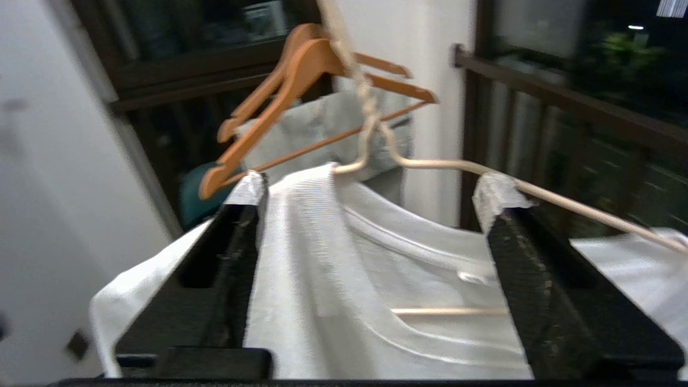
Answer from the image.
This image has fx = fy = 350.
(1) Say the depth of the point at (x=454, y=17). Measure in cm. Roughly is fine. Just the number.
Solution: 118
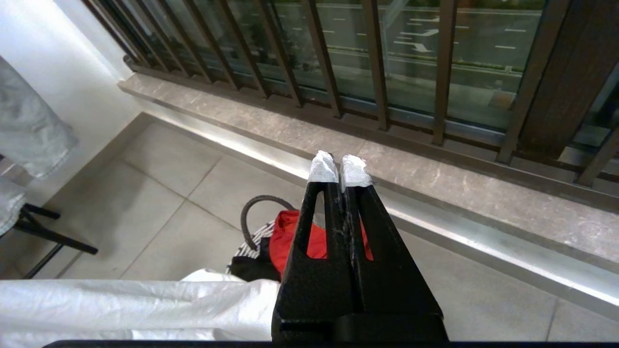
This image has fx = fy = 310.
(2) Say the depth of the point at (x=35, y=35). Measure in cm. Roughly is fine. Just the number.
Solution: 111
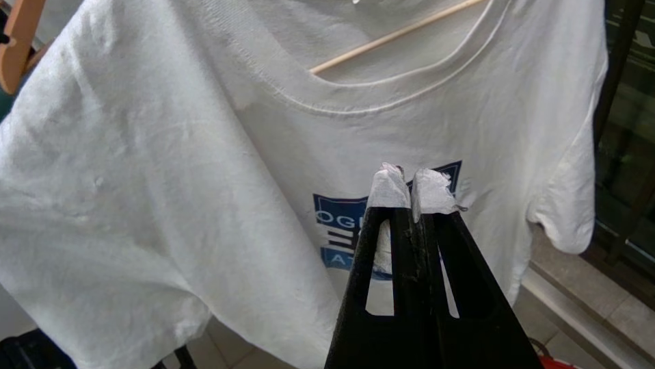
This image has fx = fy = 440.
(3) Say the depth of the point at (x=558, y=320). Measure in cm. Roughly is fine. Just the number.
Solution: 113
